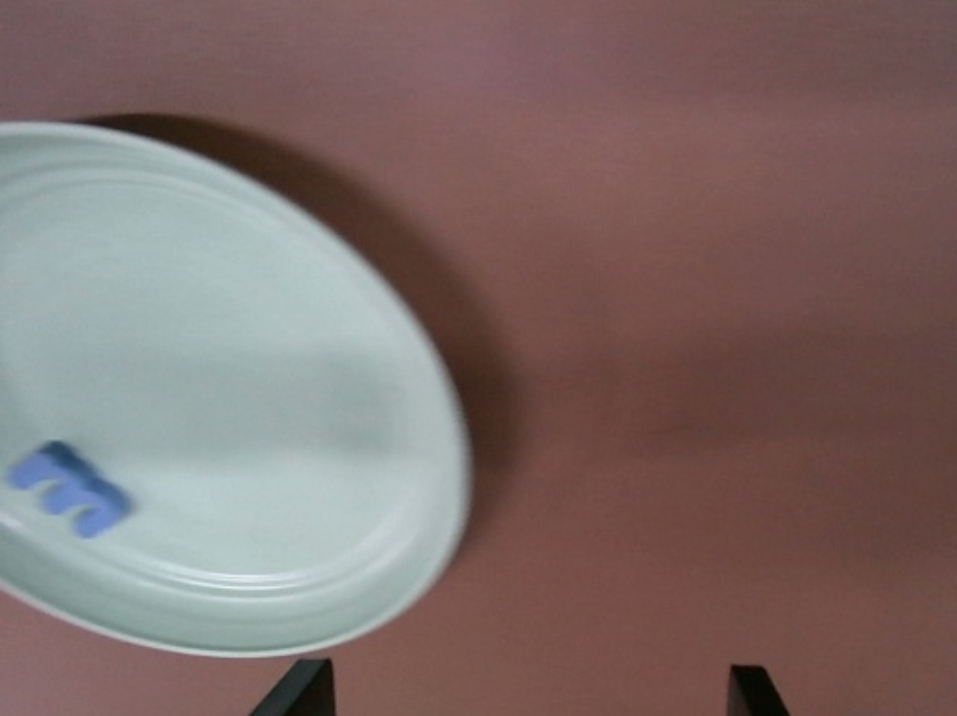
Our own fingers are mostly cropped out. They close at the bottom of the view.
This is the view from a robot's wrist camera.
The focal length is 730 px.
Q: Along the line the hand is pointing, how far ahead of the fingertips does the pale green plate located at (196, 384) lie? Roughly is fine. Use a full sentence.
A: For the fingertips to be even with the pale green plate, the arm must advance 87 millimetres.
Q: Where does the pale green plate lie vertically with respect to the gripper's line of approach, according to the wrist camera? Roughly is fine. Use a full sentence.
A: In the gripper frame, the vertical correction needed to align with the pale green plate is 71 millimetres up.
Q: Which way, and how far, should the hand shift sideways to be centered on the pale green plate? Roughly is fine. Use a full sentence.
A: With respect to the gripper tips, the lateral displacement of the pale green plate is 118 millimetres to the left.
